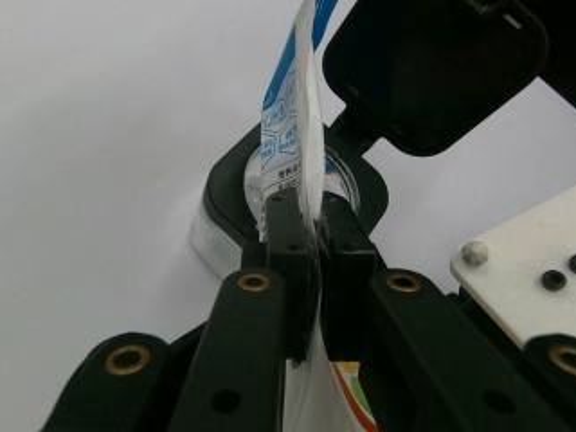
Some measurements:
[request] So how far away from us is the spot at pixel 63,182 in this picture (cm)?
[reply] 22.4 cm
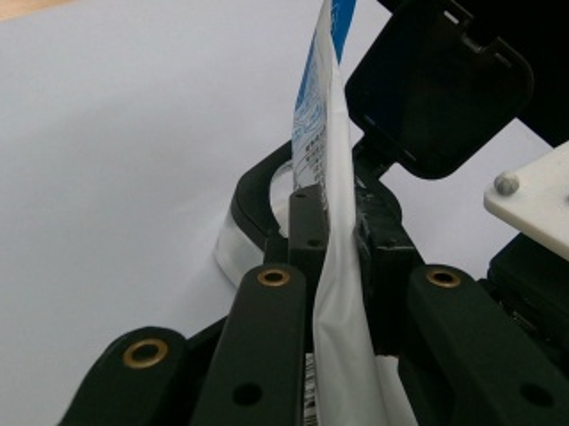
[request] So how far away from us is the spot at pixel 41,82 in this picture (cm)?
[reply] 27.4 cm
